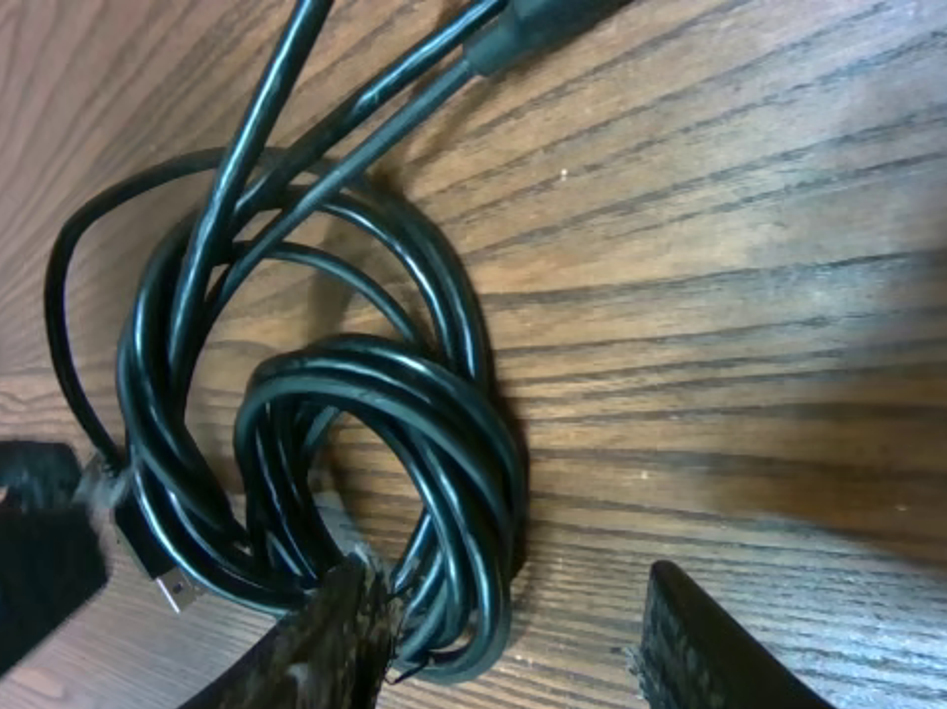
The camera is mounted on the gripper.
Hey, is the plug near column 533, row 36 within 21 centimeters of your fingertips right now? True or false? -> True
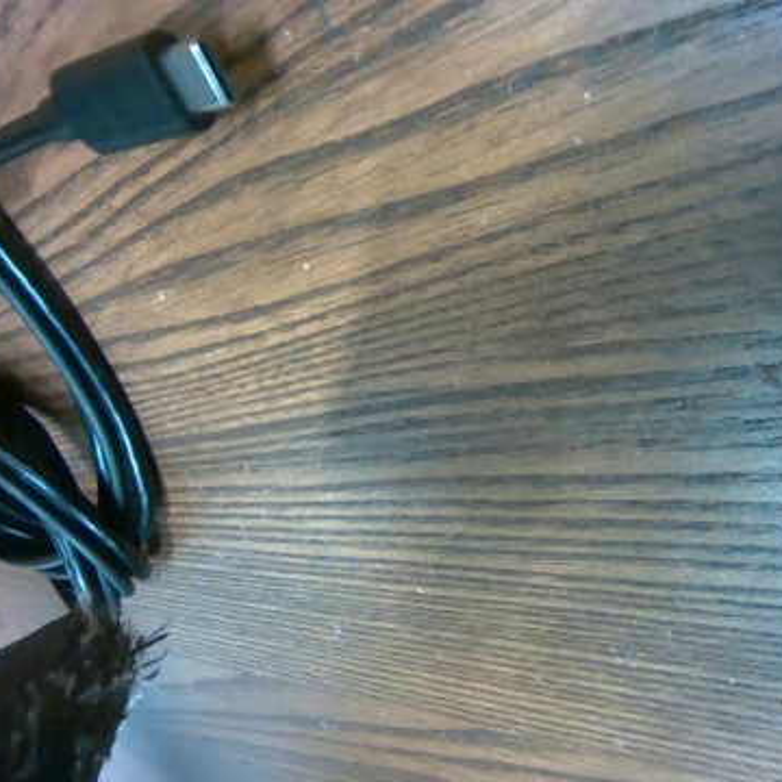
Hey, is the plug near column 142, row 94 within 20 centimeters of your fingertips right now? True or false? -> True
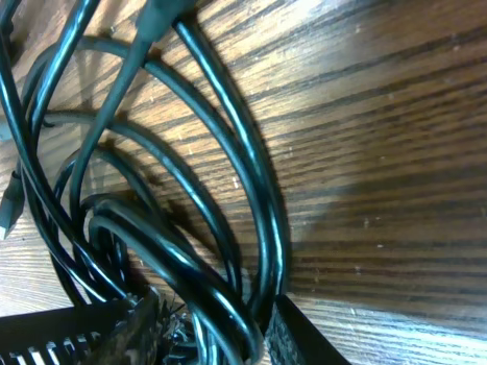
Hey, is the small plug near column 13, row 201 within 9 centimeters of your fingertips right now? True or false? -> False
